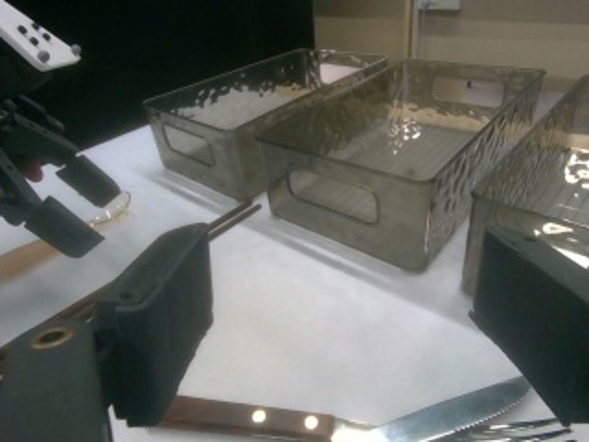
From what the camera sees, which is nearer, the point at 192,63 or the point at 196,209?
the point at 196,209

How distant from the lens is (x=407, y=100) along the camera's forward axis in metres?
0.49

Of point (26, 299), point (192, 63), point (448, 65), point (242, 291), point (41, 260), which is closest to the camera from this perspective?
point (242, 291)

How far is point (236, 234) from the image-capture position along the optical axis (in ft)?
1.14

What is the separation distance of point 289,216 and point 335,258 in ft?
0.20

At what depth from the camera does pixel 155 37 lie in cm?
91.3

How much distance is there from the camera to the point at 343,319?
257mm

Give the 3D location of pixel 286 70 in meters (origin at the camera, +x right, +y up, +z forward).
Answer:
(-0.011, 0.213, 0.567)

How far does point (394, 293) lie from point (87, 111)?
86.5 cm

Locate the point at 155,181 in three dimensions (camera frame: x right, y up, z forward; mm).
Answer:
(-155, 44, 450)

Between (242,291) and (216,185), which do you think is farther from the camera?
(216,185)

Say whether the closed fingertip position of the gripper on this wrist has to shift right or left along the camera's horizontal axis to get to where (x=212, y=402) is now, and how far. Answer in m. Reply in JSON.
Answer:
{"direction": "left", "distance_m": 0.055}

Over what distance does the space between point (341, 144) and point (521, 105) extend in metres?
0.17

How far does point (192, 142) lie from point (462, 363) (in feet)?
1.01

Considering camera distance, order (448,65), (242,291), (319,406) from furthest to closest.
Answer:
(448,65) → (242,291) → (319,406)

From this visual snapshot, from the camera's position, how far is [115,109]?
36.81 inches

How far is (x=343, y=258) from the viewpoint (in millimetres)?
306

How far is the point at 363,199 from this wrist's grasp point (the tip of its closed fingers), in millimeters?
254

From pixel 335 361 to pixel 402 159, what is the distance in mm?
254

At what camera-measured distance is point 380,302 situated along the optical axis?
0.869ft

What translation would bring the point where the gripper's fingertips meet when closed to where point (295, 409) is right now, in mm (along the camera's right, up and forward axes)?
(-12, -92, 100)

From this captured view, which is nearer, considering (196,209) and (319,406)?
(319,406)

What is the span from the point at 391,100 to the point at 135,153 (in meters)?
0.33

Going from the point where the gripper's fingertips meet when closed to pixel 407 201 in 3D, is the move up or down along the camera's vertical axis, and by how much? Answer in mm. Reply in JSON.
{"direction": "up", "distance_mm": 21}

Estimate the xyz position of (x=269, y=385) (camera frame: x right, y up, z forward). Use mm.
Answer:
(-14, -93, 226)

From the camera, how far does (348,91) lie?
1.318 feet

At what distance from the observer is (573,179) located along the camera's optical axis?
0.35 meters
